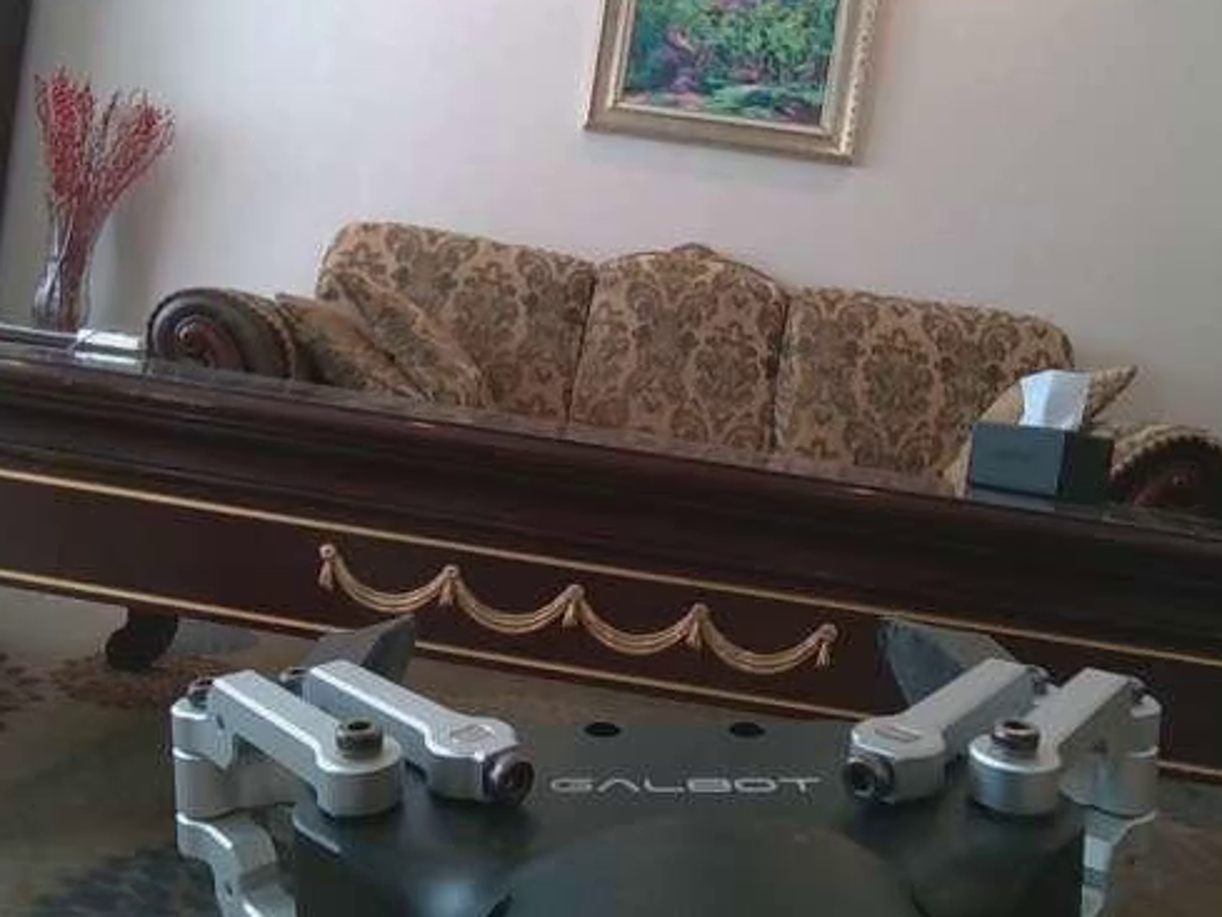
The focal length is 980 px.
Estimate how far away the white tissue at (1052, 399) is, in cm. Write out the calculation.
Actual span ≈ 7.3 cm
Edge pixels: (1022, 398), (1086, 402)
Apparent span = sqrt((1086 - 1022)^2 + (402 - 398)^2) = 64 px
Distance = focal length * actual span / apparent span = 980 * 7.3 / 64 = 111.8 cm
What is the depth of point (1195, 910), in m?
1.266
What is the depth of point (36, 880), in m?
0.953
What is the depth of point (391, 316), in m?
2.194
